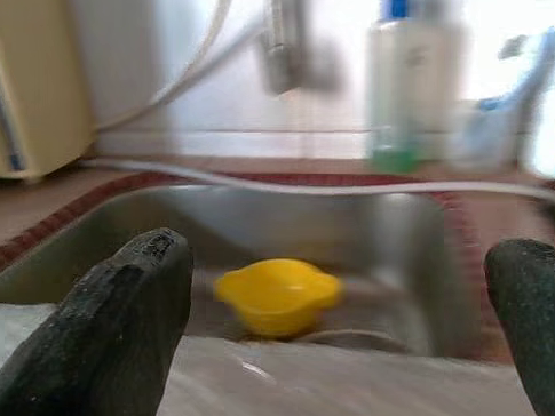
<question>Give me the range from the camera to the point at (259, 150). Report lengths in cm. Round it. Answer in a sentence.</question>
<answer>The photo places the point at (259, 150) at a depth of 64 cm.</answer>
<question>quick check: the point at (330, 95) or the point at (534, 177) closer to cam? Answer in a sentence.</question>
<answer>Comparing the point at (330, 95) with the point at (534, 177), the nearer to the camera is the point at (534, 177).</answer>
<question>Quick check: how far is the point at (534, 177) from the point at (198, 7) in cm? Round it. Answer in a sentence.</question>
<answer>A straight line from the point at (534, 177) to the point at (198, 7) would be 45 cm long.</answer>
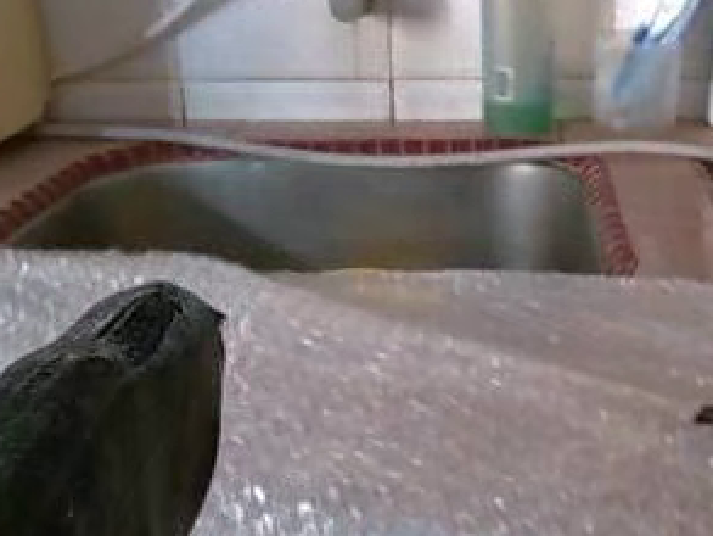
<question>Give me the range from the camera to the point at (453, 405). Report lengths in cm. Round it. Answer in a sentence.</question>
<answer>The photo places the point at (453, 405) at a depth of 36 cm.</answer>
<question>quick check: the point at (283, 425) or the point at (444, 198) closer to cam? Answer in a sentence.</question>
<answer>Comparing the point at (283, 425) with the point at (444, 198), the nearer to the camera is the point at (283, 425).</answer>
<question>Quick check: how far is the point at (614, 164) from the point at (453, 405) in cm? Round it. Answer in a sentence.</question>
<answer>A straight line from the point at (614, 164) to the point at (453, 405) would be 41 cm long.</answer>
